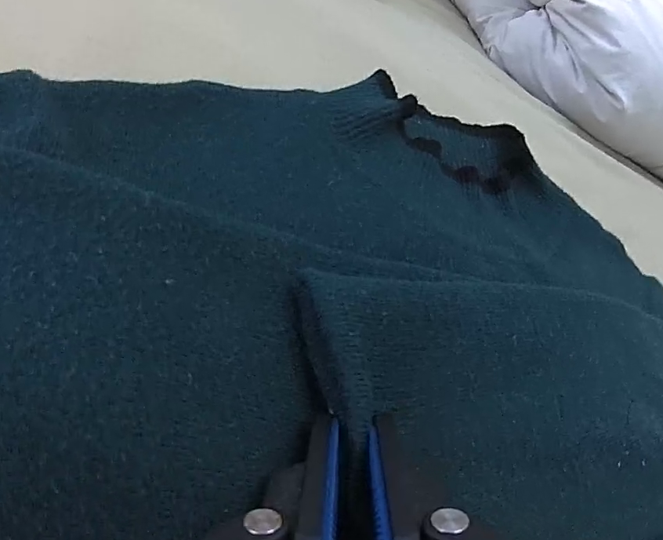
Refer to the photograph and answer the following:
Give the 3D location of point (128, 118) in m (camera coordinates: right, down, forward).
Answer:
(-0.063, -0.047, 0.135)

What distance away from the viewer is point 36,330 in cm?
8.3

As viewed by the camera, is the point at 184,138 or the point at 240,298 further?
the point at 184,138

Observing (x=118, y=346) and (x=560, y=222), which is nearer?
(x=118, y=346)

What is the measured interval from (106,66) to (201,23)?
0.065m

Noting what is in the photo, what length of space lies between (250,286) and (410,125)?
126mm

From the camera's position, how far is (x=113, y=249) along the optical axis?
103 mm

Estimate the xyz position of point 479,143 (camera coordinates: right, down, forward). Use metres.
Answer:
(0.075, -0.066, 0.234)

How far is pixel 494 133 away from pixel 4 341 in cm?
24.0

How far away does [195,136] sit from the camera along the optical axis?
145 millimetres

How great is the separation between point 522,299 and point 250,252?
0.101m

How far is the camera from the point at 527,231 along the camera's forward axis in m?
0.219

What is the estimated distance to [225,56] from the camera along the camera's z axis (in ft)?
0.611

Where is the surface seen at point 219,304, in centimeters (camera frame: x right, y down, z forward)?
(-2.7, 0.8, 11.4)

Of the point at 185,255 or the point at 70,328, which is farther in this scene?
the point at 185,255

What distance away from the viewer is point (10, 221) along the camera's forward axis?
3.57 inches

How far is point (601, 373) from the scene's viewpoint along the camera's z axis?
0.174m

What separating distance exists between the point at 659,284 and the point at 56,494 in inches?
13.88

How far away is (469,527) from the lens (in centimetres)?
6.9

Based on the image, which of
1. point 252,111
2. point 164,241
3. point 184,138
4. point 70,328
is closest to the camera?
point 70,328

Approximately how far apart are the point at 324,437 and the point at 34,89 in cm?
12.5

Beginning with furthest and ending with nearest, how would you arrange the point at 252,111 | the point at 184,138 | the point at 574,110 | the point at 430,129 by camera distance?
the point at 574,110 → the point at 430,129 → the point at 252,111 → the point at 184,138

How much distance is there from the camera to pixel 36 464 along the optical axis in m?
0.070
